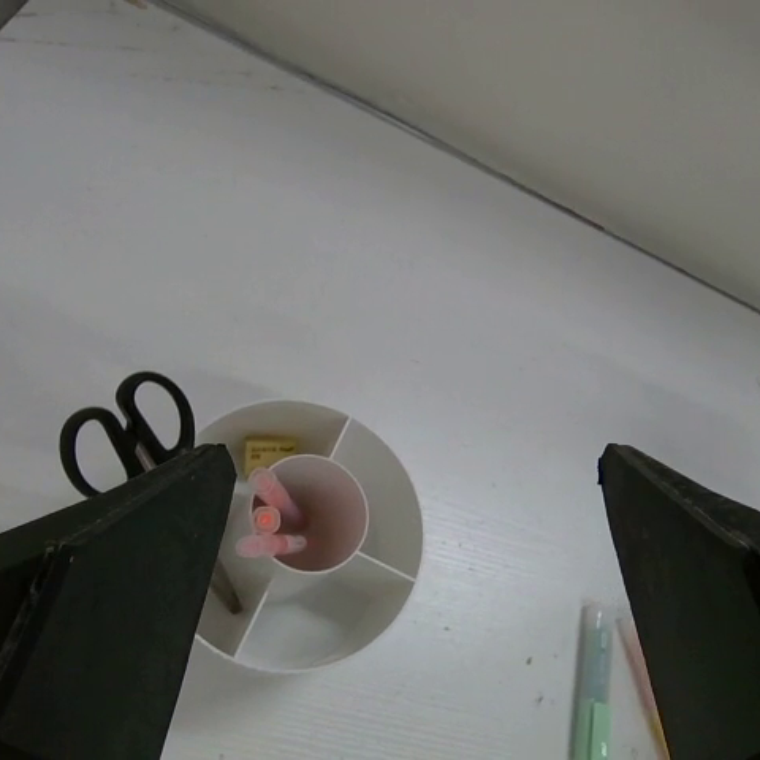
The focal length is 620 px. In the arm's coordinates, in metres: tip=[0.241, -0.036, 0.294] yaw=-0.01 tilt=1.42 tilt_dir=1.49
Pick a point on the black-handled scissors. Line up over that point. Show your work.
Black-handled scissors: pixel (138, 447)
Where the gripper would land: (257, 601)
Gap right in the picture: about -0.069 m
Gap up in the picture: about 0.060 m
Picture right, in the arm's axes = (cos(yaw), sin(yaw)) = (cos(-0.01), sin(-0.01)) = (1.000, -0.010)
Picture up, in the arm's axes = (-sin(yaw), cos(yaw)) = (0.010, 1.000)
Move = gap right * picture right + gap up * picture up = -0.069 * (1.000, -0.010) + 0.060 * (0.010, 1.000) = (-0.068, 0.061) m
New position = tip + move = (0.241, -0.036) + (-0.068, 0.061) = (0.173, 0.025) m
Length of the move = sqrt((-0.068)^2 + 0.061^2) = 0.091 m
Lined up before moving (within 0.02 m)? 0.091 >= 0.02, so no
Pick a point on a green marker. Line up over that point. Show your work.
Green marker: pixel (591, 716)
Where the gripper would land: (257, 601)
Gap right in the picture: about 0.261 m
Gap up in the picture: about -0.047 m
Picture right, in the arm's axes = (cos(yaw), sin(yaw)) = (cos(-0.01), sin(-0.01)) = (1.000, -0.010)
Picture up, in the arm's axes = (-sin(yaw), cos(yaw)) = (0.010, 1.000)
Move = gap right * picture right + gap up * picture up = 0.261 * (1.000, -0.010) + (-0.047) * (0.010, 1.000) = (0.261, -0.050) m
New position = tip + move = (0.241, -0.036) + (0.261, -0.050) = (0.502, -0.086) m
Length of the move = sqrt(0.261^2 + (-0.050)^2) = 0.266 m
Lined up before moving (within 0.02 m)? 0.266 >= 0.02, so no
